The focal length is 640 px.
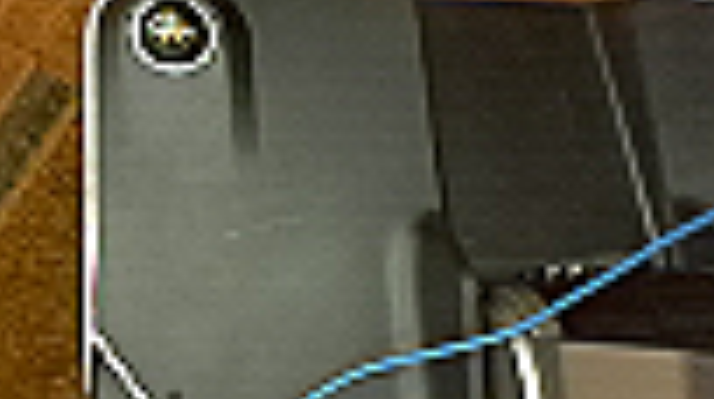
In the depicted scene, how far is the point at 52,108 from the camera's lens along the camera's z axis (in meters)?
0.687

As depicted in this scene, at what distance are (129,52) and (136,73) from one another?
15 millimetres

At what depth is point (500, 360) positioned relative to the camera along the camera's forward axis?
1.213 feet

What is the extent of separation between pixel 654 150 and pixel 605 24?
122mm

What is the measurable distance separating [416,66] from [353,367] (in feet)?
0.704

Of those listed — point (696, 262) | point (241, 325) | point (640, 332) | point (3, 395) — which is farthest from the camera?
point (3, 395)

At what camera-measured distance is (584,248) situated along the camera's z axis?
0.472 m

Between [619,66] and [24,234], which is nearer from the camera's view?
[619,66]

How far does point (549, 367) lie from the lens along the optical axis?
13.27 inches

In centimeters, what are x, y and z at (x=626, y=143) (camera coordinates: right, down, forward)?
(22.6, -4.7, 51.5)

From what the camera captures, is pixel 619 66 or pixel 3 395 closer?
pixel 619 66

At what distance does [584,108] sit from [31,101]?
1.799ft

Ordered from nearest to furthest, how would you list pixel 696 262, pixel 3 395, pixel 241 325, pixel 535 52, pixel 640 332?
1. pixel 640 332
2. pixel 241 325
3. pixel 696 262
4. pixel 535 52
5. pixel 3 395

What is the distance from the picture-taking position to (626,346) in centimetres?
29.4

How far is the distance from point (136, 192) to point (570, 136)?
0.328 m

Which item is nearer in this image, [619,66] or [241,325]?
[241,325]

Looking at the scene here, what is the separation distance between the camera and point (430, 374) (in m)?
0.390

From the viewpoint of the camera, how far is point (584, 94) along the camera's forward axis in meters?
0.521

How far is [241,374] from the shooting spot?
1.284 feet

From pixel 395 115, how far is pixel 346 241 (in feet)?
0.318

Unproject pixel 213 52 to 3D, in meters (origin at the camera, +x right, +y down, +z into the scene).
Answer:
(-0.094, -0.097, 0.433)

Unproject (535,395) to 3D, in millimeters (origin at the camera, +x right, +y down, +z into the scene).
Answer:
(99, 109, 344)

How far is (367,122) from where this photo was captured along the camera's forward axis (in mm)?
442
